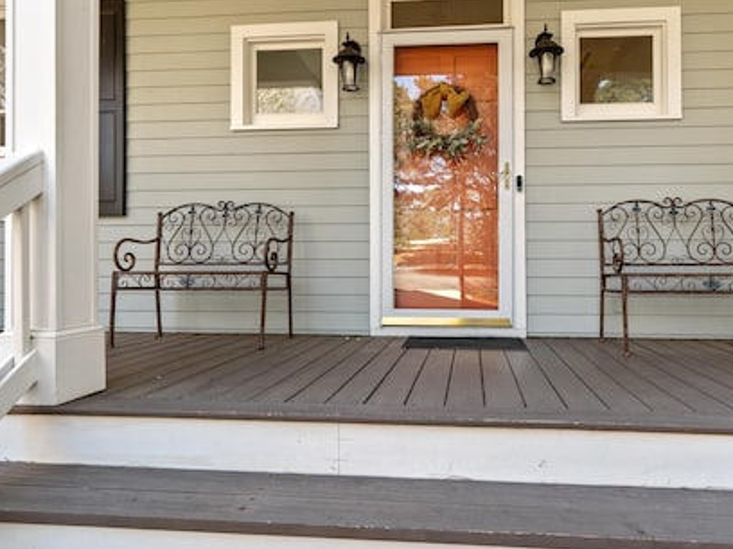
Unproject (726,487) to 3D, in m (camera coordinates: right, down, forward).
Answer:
(0.89, 0.53, 1.23)

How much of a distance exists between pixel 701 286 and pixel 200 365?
275cm

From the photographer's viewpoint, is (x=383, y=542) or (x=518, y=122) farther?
(x=518, y=122)

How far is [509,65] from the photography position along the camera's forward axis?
10.6 feet

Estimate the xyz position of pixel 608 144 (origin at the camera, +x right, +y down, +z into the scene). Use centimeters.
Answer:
(145, -78, 311)

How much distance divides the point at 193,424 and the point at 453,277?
6.99 ft

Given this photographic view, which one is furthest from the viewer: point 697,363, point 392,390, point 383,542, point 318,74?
point 318,74

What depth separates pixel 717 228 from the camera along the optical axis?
299cm

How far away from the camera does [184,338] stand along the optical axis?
339 cm

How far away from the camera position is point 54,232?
1694 millimetres

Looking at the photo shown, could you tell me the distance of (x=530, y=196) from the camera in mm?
3198

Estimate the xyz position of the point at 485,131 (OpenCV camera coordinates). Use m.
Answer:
(0.75, -0.89, 3.33)

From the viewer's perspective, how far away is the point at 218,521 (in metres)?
1.23

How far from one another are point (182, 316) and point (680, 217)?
316cm

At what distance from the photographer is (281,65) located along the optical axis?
11.9 ft

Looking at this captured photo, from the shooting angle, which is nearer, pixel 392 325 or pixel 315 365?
pixel 315 365

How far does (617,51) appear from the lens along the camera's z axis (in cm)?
315

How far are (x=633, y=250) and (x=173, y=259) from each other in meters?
2.88

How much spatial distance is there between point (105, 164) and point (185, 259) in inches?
31.3

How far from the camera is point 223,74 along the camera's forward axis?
3662mm

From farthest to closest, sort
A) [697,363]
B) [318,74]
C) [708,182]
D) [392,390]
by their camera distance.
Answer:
[318,74], [708,182], [697,363], [392,390]

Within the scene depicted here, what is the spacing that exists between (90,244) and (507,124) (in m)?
2.36

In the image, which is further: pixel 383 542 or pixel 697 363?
pixel 697 363
